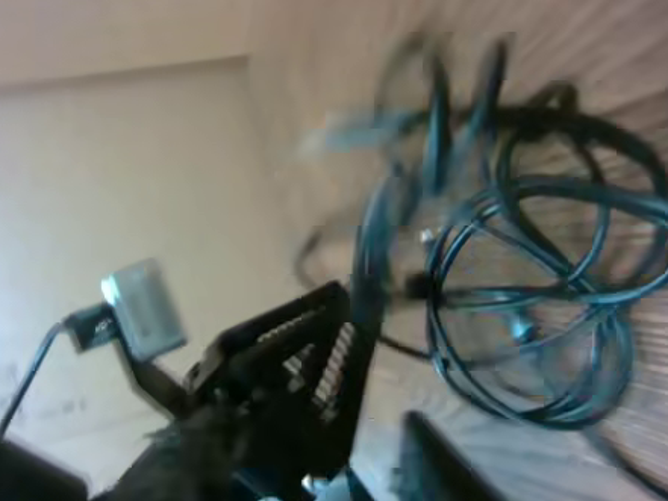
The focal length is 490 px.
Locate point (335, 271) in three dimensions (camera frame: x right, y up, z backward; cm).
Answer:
(0.2, -2.9, -67.6)

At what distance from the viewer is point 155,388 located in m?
0.215

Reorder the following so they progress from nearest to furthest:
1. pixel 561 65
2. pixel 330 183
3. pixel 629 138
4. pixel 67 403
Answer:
pixel 629 138
pixel 561 65
pixel 330 183
pixel 67 403

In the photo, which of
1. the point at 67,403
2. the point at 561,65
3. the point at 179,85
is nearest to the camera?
the point at 561,65

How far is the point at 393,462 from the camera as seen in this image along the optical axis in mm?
621

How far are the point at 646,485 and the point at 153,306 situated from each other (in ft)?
0.740

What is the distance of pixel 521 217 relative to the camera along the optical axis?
24.6cm

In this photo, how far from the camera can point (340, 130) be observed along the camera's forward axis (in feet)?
1.635

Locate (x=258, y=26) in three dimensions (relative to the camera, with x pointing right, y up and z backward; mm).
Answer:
(-120, 355, -774)

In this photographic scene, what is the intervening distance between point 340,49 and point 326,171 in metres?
0.174

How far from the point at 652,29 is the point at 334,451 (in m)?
0.196

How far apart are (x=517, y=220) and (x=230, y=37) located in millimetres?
740

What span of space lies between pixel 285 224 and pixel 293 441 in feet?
2.562

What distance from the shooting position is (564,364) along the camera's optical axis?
24.4 centimetres

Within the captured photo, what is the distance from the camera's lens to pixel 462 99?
0.892 feet

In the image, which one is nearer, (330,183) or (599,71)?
(599,71)

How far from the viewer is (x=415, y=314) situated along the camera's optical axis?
419mm

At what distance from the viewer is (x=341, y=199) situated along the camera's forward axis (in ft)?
1.817

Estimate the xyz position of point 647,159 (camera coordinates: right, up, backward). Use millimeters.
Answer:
(109, 32, -172)

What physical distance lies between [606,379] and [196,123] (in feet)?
2.923

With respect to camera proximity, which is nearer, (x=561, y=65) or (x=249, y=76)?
(x=561, y=65)

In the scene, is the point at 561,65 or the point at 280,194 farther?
the point at 280,194

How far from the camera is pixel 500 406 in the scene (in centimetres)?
30.9
